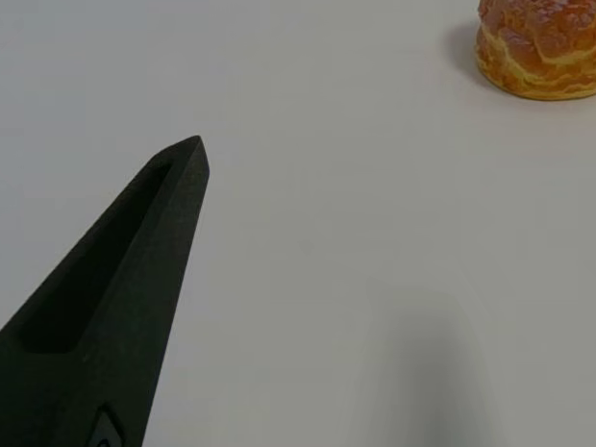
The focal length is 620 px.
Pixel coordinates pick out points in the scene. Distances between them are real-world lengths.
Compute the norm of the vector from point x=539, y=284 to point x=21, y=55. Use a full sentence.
The direct distance between point x=539, y=284 and point x=21, y=55 works out to 290 millimeters.
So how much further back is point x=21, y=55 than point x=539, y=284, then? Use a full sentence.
With point x=539, y=284 set to zero depth, point x=21, y=55 sits at 138 millimeters.
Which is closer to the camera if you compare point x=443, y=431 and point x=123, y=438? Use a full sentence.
Of point x=443, y=431 and point x=123, y=438, nearest the camera position is point x=123, y=438.
